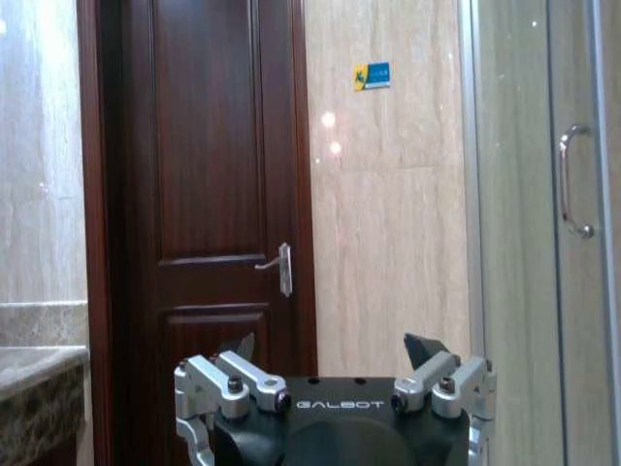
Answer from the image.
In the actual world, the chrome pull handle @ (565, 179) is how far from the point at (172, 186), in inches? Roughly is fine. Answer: 47 in
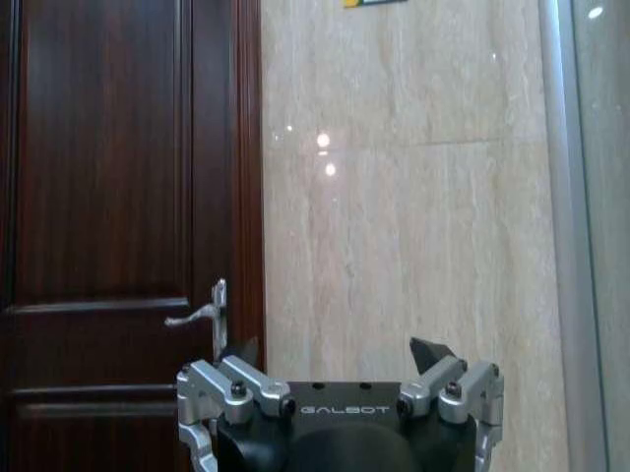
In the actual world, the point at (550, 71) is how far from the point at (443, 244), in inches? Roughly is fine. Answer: 11 in
